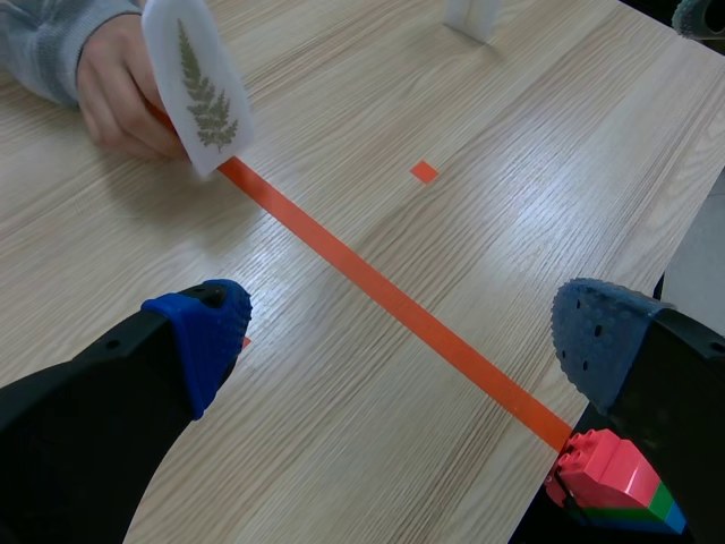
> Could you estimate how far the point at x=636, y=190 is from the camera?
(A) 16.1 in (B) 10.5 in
(A)
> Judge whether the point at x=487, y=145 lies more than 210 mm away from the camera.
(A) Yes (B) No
(A)
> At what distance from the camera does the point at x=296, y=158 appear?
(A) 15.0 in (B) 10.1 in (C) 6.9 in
(A)
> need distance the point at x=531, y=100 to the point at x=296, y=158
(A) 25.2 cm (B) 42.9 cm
(A)
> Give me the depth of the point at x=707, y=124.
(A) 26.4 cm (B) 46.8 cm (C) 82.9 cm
(B)
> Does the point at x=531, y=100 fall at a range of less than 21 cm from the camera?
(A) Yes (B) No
(B)
